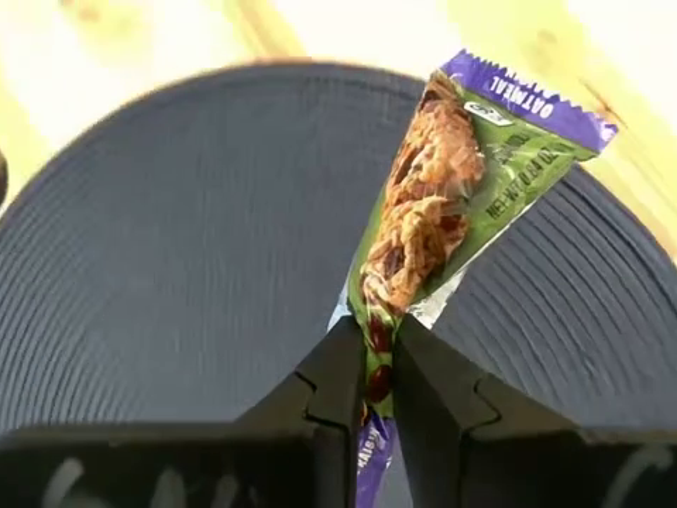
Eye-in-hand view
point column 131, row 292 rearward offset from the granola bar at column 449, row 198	97 millimeters
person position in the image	person not found
